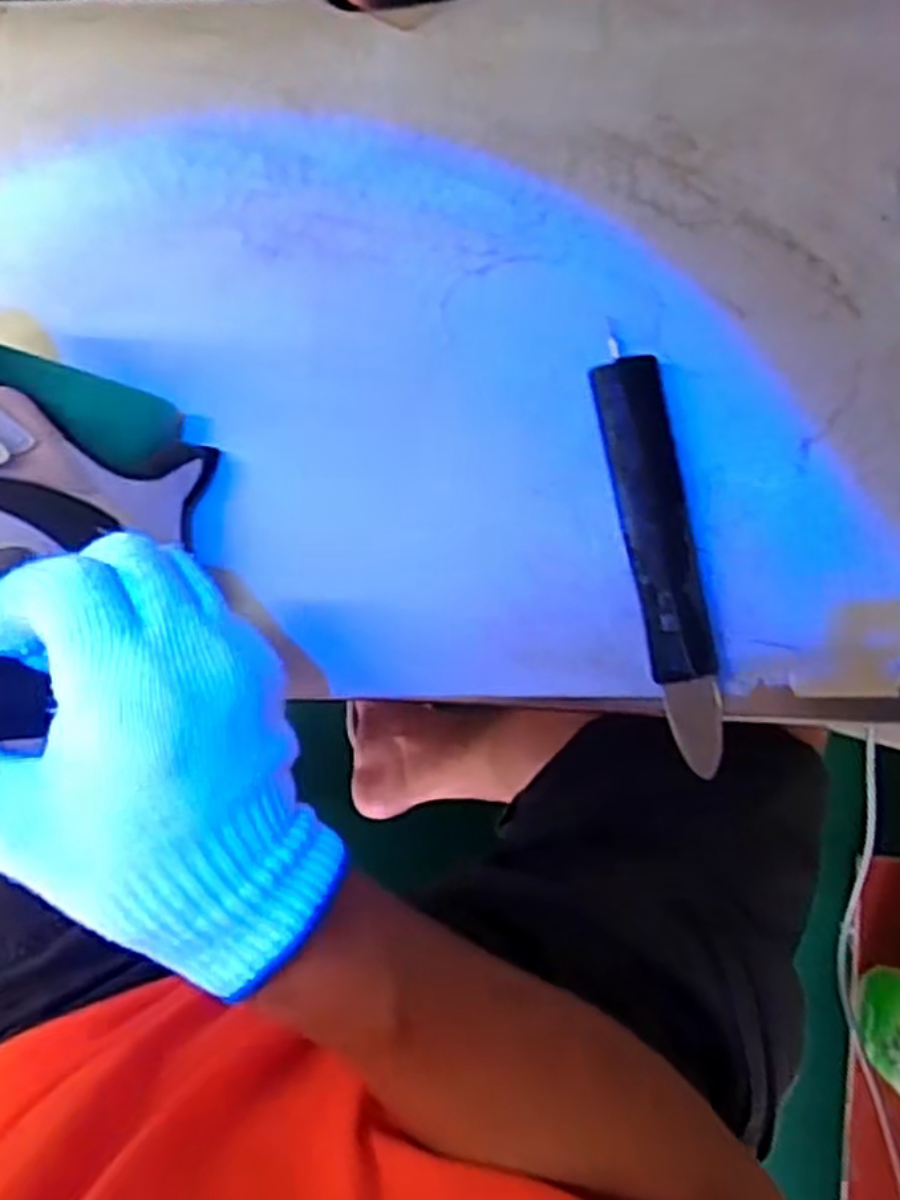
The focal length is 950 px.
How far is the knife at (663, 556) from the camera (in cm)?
38.1
